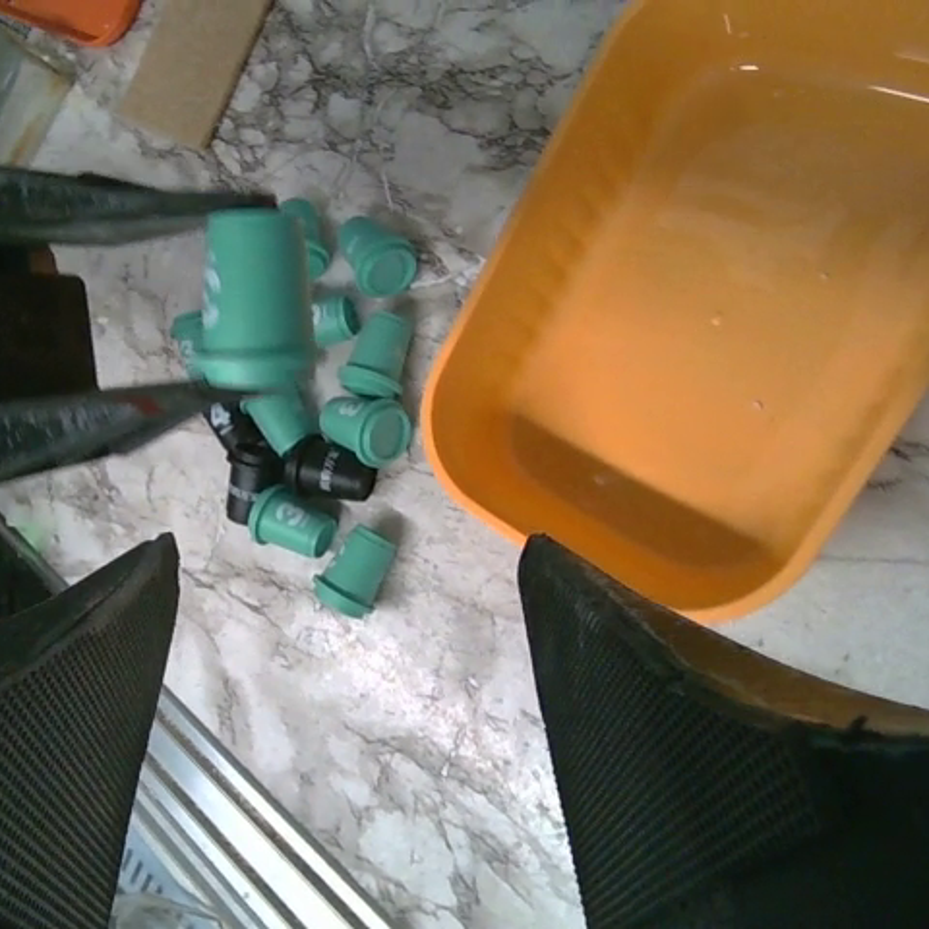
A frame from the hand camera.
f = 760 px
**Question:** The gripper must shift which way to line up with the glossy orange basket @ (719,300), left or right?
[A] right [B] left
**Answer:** [A]

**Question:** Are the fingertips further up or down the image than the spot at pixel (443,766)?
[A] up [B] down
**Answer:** [A]

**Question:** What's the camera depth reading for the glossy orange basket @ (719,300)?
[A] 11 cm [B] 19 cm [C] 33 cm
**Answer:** [C]

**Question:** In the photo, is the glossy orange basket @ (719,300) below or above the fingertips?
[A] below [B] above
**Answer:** [B]

